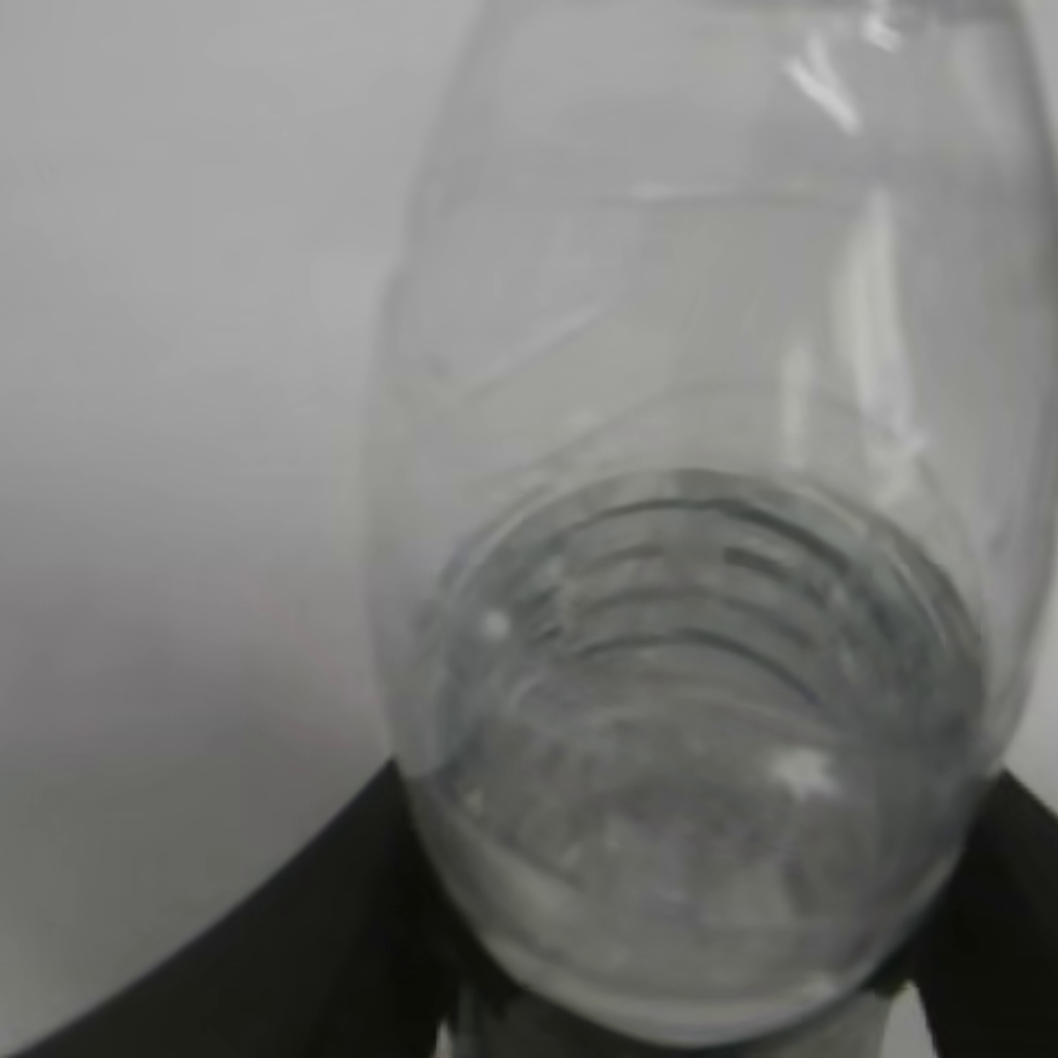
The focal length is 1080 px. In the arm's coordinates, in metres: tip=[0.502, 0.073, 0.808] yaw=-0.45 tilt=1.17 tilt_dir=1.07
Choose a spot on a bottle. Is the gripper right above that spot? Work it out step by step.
Bottle: pixel (724, 413)
Going straight down, the gripper lands at: (634, 993)
Gap right in the image ≈ 0.018 m
Gap up in the image ≈ 0.136 m
Image right, in the arm's axes = (cos(yaw), sin(yaw)) = (cos(-0.45), sin(-0.45)) = (0.900, -0.435)
Image up, in the arm's axes = (-sin(yaw), cos(yaw)) = (0.435, 0.900)
Move = gap right * image right + gap up * image up = 0.018 * (0.900, -0.435) + 0.136 * (0.435, 0.900) = (0.075, 0.115) m
Goal = tip + move = (0.502, 0.073) + (0.075, 0.115) = (0.577, 0.188) m
Length of the move = sqrt(0.075^2 + 0.115^2) = 0.137 m
Lined up (within 0.02 m)? 0.137 >= 0.02, so no
